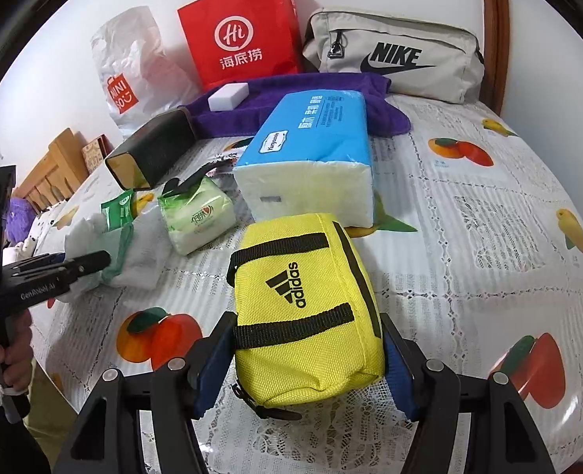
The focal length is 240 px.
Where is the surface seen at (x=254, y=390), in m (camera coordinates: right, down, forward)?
(-0.016, 0.061, 0.082)

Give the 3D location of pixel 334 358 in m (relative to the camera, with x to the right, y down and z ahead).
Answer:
(0.016, 0.047, 0.085)

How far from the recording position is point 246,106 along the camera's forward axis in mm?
397

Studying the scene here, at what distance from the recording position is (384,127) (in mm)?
246

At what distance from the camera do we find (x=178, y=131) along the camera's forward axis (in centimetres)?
29.1

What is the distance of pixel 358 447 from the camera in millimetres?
78

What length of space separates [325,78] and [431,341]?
451 millimetres

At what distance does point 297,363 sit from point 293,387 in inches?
0.41

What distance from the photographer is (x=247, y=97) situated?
16.86 inches

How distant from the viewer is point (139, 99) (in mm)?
401

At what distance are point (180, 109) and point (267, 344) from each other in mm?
339

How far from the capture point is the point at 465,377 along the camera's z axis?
59 mm

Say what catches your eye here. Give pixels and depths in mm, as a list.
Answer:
- tablecloth (497, 238): 137 mm
- blue tissue pack (312, 158): 136 mm
- wipes pack (198, 220): 166 mm
- yellow pouch (305, 313): 103 mm

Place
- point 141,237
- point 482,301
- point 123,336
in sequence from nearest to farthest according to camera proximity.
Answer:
point 482,301, point 123,336, point 141,237

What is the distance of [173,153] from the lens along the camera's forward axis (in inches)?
11.57

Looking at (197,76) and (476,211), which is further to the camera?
(197,76)

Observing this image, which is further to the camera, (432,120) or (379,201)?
(432,120)

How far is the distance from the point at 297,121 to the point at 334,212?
75 mm
